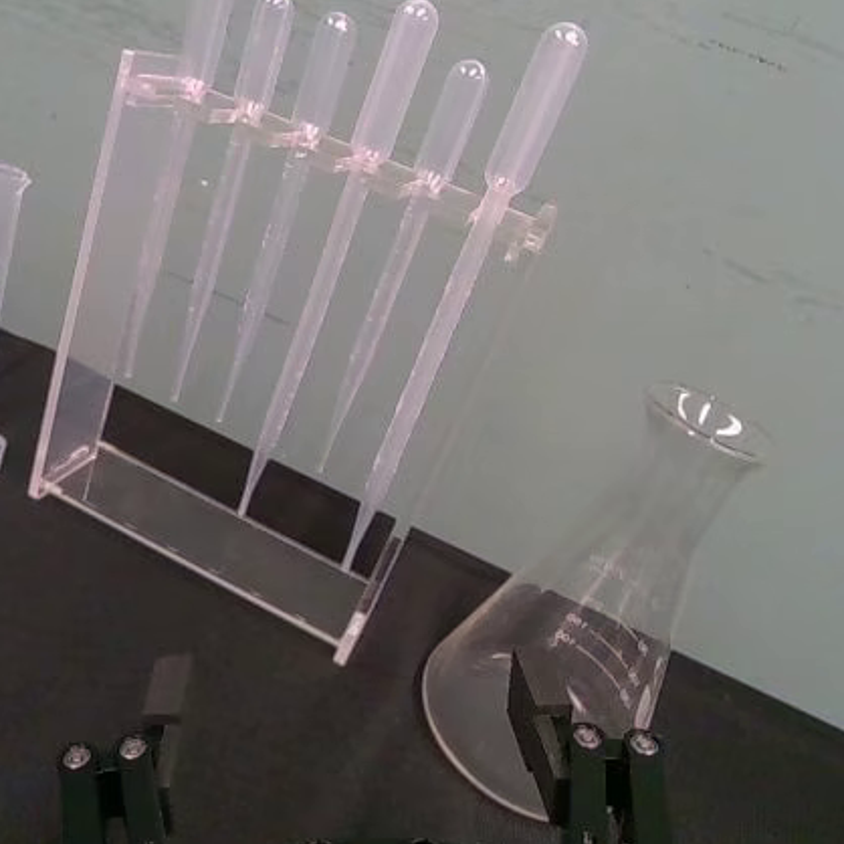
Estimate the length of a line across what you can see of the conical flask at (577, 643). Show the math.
True span ≈ 15.7 cm
Endpoints: (468, 776), (755, 427)
Span in pixels = √((755 - 468)² + (776 - 427)²) = 452 px
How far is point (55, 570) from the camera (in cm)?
31.3
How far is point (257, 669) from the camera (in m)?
0.301
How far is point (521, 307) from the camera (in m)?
0.610
